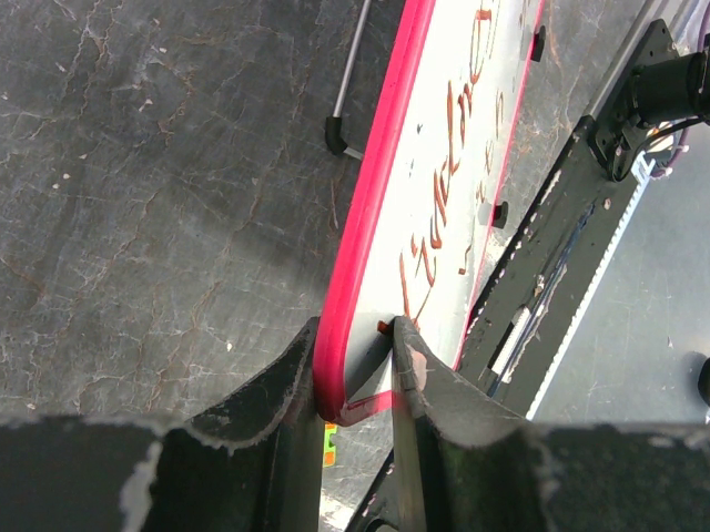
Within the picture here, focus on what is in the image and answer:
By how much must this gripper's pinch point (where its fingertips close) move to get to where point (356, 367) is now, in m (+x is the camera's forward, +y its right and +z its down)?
(-0.035, 0.000, 0.005)

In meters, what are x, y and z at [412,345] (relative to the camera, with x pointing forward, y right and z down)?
(0.117, 0.014, 0.019)

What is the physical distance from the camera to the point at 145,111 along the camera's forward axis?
0.892 feet

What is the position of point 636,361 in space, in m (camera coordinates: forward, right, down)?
(0.553, 0.330, 0.113)

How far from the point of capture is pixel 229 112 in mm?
296

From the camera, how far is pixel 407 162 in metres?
0.117

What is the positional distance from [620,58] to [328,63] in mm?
360

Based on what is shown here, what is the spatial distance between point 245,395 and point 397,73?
0.244 feet

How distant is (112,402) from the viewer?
27.1cm

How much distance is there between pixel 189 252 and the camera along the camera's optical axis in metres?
0.288

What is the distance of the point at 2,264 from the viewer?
0.792 feet

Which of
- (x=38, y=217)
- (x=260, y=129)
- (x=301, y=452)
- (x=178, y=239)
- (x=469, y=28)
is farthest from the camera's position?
(x=260, y=129)

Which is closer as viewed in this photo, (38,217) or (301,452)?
(301,452)

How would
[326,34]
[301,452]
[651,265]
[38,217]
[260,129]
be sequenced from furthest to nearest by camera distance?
1. [651,265]
2. [326,34]
3. [260,129]
4. [38,217]
5. [301,452]

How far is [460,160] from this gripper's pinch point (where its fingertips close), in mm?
82

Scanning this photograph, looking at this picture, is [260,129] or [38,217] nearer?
[38,217]

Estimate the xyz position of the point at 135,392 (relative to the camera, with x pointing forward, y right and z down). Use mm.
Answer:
(277, -126, 73)

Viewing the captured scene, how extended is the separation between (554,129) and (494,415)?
44.7 cm

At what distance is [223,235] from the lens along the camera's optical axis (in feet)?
0.978

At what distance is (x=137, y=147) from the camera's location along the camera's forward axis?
0.270 metres

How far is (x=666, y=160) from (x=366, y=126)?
0.424 meters

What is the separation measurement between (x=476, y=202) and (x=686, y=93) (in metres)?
0.352

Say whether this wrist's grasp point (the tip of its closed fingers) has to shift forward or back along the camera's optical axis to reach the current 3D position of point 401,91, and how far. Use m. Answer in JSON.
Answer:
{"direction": "back", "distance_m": 0.044}

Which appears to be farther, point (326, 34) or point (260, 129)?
point (326, 34)

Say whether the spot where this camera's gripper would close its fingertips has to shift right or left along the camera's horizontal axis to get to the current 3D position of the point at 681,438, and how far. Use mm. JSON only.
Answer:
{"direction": "right", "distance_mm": 22}

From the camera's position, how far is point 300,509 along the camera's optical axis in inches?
3.60

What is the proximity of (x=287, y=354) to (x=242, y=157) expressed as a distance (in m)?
0.217
